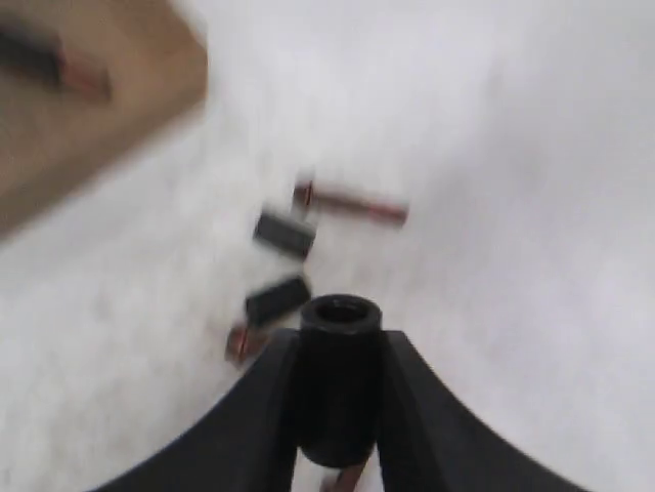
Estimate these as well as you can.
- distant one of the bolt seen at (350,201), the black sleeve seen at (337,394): the bolt
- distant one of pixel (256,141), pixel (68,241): pixel (256,141)
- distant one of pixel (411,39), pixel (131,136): pixel (411,39)
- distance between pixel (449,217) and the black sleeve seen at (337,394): 223 mm
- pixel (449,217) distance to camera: 311 mm
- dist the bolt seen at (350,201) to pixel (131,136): 126 mm
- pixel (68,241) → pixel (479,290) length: 226 mm
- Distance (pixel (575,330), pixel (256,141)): 220 mm
